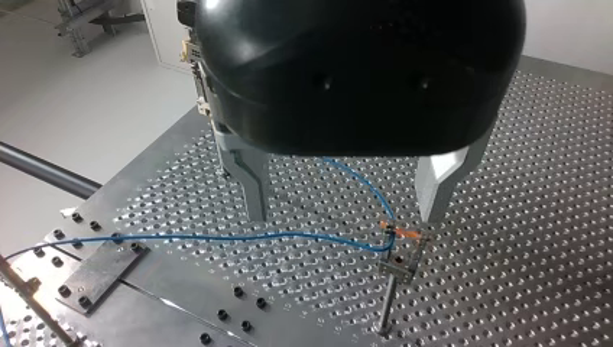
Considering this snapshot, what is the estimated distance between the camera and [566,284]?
0.50 metres

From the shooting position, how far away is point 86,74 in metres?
2.06

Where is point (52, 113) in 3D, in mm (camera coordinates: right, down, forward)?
(-1083, -293, 1859)

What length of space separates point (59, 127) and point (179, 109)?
0.48m

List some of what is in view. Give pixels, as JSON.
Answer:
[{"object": "blue cable", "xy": [217, 236]}]

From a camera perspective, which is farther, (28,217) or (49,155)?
(49,155)

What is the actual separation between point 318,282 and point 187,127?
1.134 feet

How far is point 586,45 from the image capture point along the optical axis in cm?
125.0

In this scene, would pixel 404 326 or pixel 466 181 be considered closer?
pixel 404 326

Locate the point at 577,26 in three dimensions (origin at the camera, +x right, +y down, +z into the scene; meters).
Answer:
(0.743, -0.435, 1.224)

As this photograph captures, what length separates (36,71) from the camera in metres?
2.08

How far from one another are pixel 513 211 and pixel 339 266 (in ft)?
0.81

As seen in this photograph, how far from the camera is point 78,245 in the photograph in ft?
1.76

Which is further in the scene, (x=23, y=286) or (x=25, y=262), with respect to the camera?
(x=25, y=262)

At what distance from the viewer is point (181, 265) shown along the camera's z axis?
516mm

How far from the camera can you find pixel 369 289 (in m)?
0.50

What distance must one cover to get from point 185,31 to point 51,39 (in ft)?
2.97

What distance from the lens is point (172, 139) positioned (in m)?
0.68
